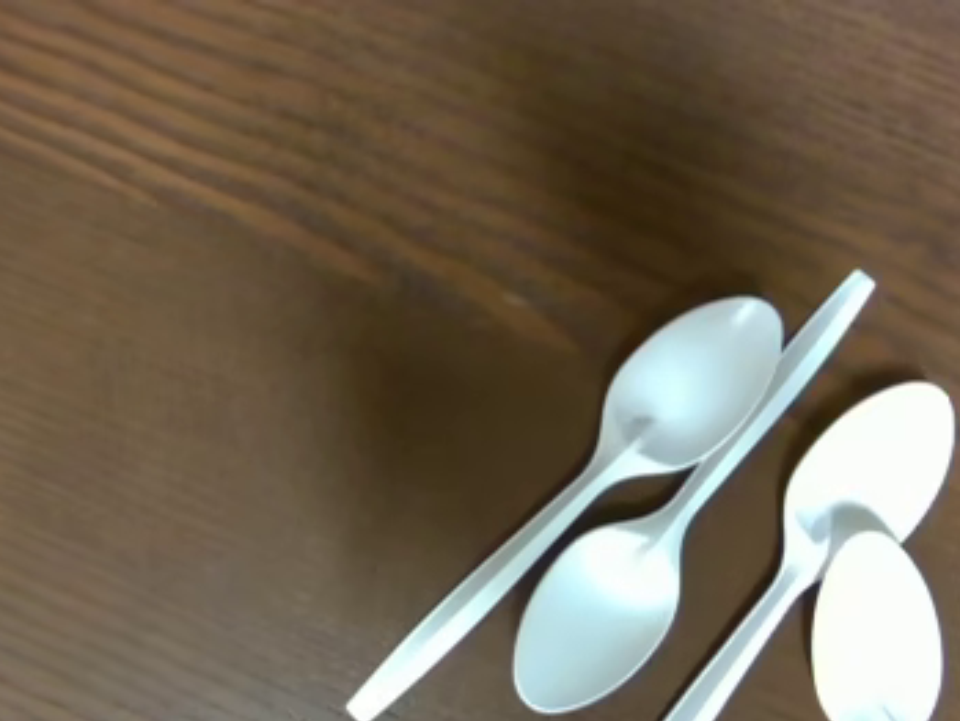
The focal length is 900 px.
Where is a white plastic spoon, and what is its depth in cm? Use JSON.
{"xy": [876, 623], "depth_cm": 25.3}
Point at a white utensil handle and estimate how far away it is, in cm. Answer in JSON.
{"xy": [691, 716], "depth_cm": 25.6}
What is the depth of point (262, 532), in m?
0.264
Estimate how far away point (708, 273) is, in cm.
27.6
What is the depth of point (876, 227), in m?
0.278
